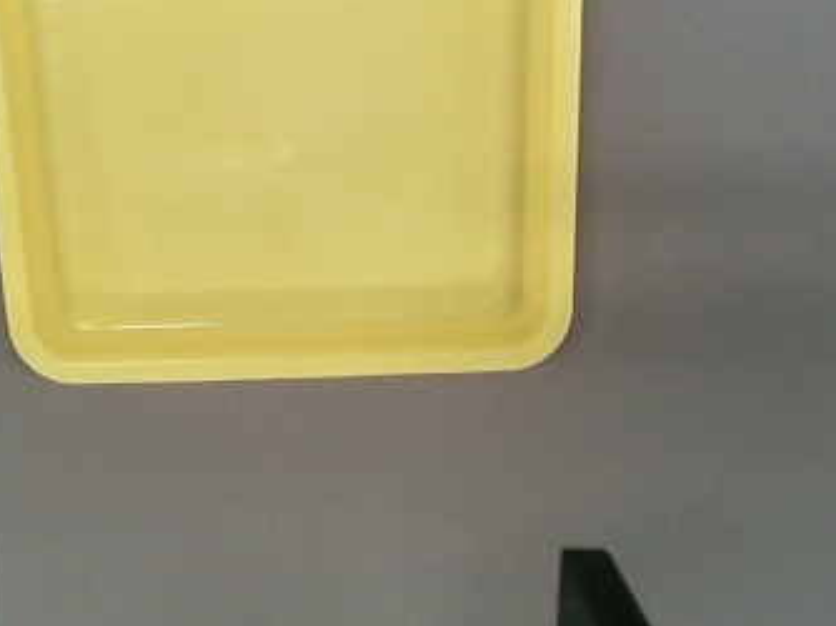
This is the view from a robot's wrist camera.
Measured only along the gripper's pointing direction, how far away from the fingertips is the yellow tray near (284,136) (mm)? Around 414 millimeters
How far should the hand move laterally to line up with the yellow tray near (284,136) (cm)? Left 2.3 centimeters
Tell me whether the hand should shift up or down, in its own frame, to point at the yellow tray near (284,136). Up
